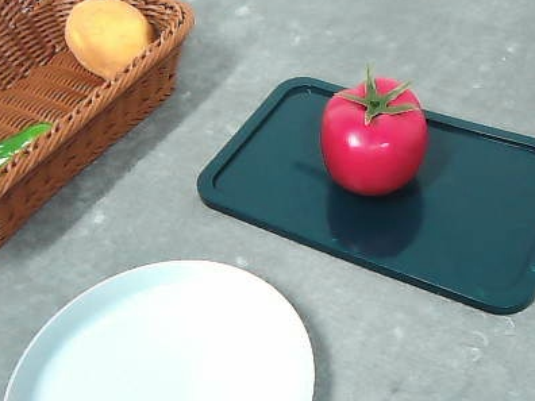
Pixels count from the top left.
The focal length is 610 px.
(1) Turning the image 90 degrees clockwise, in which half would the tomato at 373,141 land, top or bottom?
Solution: bottom
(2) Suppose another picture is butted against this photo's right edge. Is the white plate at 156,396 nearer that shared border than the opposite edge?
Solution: no
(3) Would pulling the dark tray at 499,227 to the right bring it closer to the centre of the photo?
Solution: no
